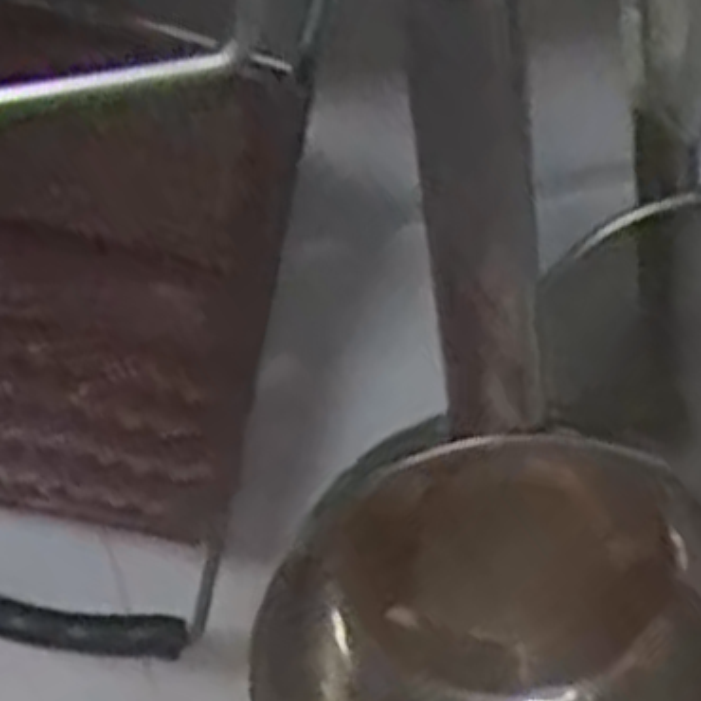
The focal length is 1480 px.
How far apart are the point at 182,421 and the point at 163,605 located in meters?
0.082

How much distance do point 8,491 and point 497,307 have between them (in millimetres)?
197

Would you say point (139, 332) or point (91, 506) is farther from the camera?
point (91, 506)

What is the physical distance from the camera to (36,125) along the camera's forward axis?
345 millimetres

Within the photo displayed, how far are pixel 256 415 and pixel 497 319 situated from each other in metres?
0.116

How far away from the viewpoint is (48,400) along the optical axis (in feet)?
1.582

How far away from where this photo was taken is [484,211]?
37.0cm

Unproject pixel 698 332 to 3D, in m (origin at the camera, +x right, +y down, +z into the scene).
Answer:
(0.115, -0.006, 0.486)

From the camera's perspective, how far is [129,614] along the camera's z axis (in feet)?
1.723

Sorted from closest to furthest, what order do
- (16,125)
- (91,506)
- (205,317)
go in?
(16,125), (205,317), (91,506)

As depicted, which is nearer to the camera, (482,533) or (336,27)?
(336,27)

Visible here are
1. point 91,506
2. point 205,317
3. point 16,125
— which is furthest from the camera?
point 91,506

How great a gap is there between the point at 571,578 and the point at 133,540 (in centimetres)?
15.1

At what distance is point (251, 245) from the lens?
1.457ft

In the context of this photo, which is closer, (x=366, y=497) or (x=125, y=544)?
(x=366, y=497)

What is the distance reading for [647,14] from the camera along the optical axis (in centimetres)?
43.0

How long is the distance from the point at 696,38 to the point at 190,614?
25.8 cm

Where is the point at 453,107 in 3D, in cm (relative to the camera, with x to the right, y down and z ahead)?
(2.5, -5.7, 35.2)

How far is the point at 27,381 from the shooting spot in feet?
1.540

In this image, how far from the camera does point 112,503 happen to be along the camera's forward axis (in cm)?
50.3

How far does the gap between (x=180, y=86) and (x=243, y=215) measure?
7.5 cm

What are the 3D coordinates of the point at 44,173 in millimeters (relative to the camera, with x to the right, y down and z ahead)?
(-76, -44, 383)

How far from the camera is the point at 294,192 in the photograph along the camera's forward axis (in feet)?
1.404
